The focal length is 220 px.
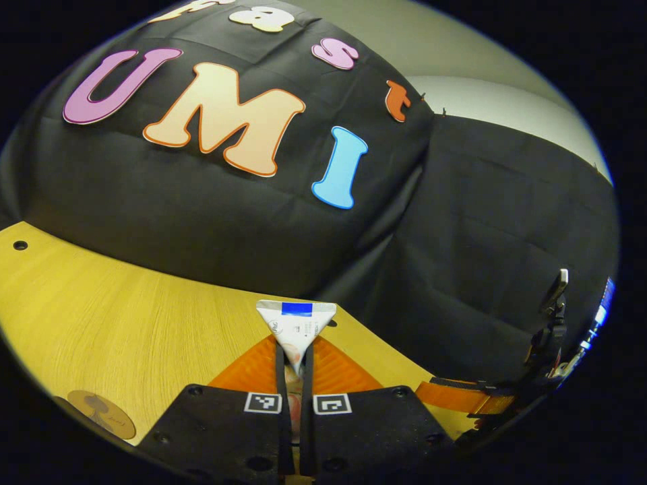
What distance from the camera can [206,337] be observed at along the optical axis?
295 mm

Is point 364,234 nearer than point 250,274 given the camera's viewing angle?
No

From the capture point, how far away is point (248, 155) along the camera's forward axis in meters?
0.452

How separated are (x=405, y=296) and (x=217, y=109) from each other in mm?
915

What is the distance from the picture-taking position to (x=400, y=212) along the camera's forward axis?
785 millimetres

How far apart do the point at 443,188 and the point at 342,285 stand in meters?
0.598

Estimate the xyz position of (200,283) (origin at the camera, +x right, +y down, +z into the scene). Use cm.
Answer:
(-30.7, 11.8, 47.0)

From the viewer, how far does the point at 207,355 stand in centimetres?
25.1

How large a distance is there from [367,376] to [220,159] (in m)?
0.512

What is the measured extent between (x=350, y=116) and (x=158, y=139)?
0.549 m

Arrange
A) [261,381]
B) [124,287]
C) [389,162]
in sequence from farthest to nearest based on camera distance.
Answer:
[389,162] > [124,287] > [261,381]

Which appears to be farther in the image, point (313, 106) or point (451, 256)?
point (451, 256)

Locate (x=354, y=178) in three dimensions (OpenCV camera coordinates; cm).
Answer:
(10.1, -22.6, 64.7)

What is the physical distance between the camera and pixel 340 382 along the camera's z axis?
8.0 centimetres

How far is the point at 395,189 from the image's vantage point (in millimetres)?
762

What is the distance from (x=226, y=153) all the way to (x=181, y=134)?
12.6 cm

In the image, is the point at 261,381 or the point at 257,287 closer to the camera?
the point at 261,381

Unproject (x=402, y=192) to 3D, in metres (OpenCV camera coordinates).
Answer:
(0.310, -0.220, 0.778)

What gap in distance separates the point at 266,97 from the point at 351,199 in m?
0.426

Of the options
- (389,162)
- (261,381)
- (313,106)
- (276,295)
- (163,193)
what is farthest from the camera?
(389,162)

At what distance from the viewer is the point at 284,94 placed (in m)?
0.439

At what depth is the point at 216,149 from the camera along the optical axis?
407 mm

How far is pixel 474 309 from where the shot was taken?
0.641 m
